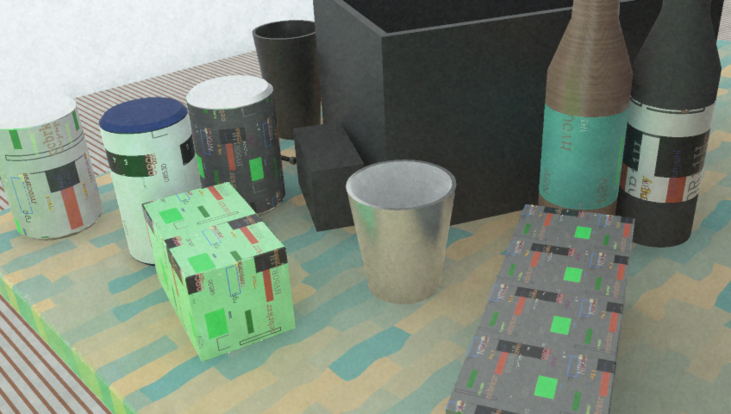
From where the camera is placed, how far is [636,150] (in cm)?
56.1

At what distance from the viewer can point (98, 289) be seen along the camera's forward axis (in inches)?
22.60

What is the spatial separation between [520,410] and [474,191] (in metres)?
0.297

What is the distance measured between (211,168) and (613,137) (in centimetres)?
32.6

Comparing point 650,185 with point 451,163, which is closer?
point 650,185

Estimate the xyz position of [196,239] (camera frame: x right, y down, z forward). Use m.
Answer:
(-0.114, 0.022, 0.500)

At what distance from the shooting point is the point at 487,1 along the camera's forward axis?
2.495ft

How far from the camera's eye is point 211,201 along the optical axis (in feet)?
1.793

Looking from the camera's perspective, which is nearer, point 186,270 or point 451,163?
point 186,270

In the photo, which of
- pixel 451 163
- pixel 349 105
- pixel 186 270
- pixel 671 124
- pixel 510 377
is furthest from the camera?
pixel 349 105

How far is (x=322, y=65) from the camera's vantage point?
2.373 feet

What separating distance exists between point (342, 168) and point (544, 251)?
0.206 metres

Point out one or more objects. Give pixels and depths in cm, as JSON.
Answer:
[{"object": "box", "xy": [220, 268], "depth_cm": 46.9}, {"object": "cup", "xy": [290, 72], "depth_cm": 76.2}, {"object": "can", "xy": [147, 160], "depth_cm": 54.9}]

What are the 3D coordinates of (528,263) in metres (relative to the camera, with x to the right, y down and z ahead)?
(0.099, 0.034, 0.452)

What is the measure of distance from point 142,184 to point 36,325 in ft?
0.449

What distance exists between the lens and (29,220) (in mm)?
631

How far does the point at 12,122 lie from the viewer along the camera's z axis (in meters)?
0.590

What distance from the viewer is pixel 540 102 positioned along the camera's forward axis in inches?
23.74
